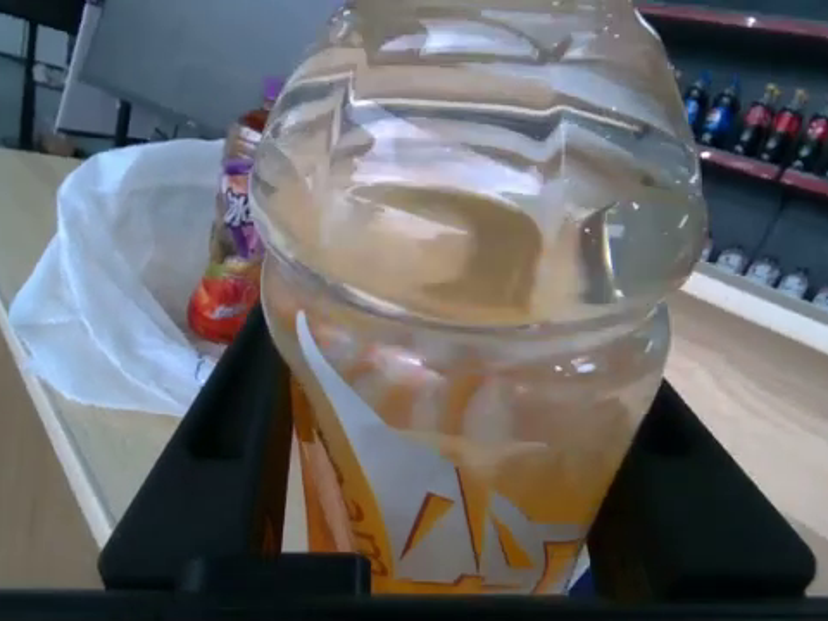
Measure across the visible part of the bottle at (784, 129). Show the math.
Real size: about 21.6 cm
Edges: (768, 162), (803, 92)
Size in pixels = sqrt((803 - 768)^2 + (162 - 92)^2) = 78 px
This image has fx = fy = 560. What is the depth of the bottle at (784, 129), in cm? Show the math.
Depth = focal length * real size / size in pixels = 560 * 21.6 / 78 = 155.1 cm
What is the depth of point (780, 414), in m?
0.511
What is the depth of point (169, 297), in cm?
51.4
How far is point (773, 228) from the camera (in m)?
1.768
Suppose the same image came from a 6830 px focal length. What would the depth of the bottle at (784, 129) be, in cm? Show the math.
Depth = focal length * real size / size in pixels = 6830 * 21.6 / 78 = 1891.4 cm
